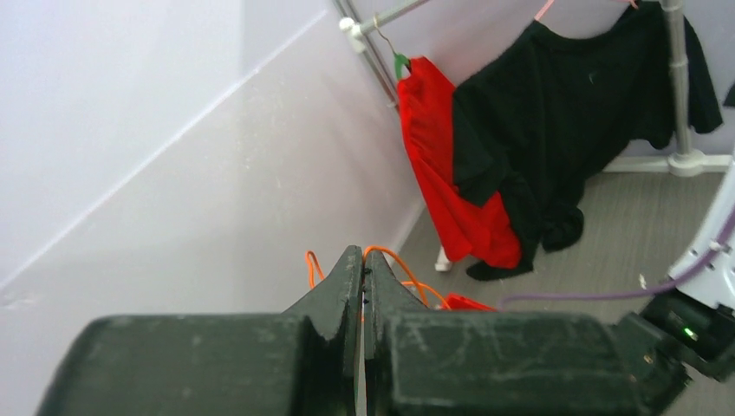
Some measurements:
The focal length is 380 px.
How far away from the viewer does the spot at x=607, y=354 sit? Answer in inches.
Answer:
It's 1.3 inches away.
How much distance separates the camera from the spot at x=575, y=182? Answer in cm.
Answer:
Close to 80.4 centimetres.
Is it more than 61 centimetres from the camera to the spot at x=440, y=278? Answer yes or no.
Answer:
yes
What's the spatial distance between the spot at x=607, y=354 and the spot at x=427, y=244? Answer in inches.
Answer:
That's roughly 38.5 inches.
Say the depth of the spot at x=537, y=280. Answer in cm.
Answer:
Somewhere near 75.6 centimetres.
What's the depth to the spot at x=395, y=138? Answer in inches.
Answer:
I'd say 41.7 inches.
